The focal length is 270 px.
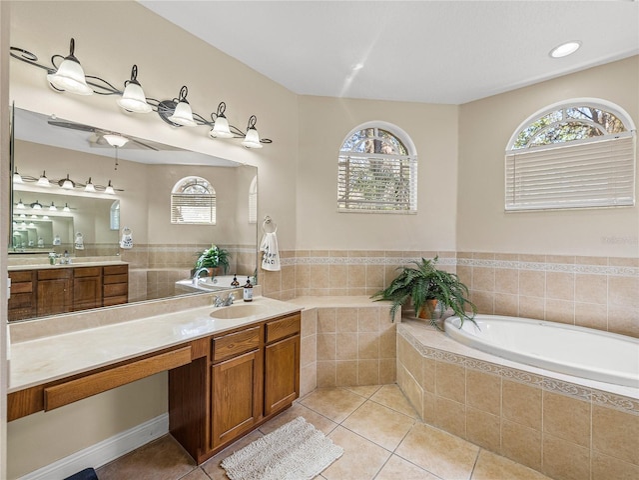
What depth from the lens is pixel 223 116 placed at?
79.0 inches

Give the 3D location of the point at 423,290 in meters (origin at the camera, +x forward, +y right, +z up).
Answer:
(2.39, 0.92, -0.44)

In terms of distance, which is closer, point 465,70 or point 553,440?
point 553,440

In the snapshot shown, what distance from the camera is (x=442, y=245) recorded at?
289cm

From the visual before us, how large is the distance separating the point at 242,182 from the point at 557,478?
9.03ft

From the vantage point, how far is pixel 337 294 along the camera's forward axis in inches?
110

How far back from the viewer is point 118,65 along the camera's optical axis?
1.58 metres

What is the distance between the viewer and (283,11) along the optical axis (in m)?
1.72

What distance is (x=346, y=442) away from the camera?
5.83 ft

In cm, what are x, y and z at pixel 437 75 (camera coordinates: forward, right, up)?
(239, 104, 144)

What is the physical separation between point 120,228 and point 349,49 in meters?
2.01

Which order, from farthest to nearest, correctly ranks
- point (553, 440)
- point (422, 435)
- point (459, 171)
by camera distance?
point (459, 171) > point (422, 435) > point (553, 440)

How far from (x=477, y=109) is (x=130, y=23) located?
2974 mm

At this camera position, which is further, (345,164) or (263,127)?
(345,164)

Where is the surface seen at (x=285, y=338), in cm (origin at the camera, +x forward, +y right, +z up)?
(192, -24, -70)

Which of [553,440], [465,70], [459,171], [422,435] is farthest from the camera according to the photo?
[459,171]

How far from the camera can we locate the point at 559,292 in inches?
92.9

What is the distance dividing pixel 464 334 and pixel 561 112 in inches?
85.1

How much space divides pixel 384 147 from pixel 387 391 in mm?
2387

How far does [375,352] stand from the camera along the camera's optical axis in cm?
246

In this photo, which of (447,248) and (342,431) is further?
(447,248)

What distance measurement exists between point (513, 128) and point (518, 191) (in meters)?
0.60

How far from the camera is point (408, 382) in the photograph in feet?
7.32
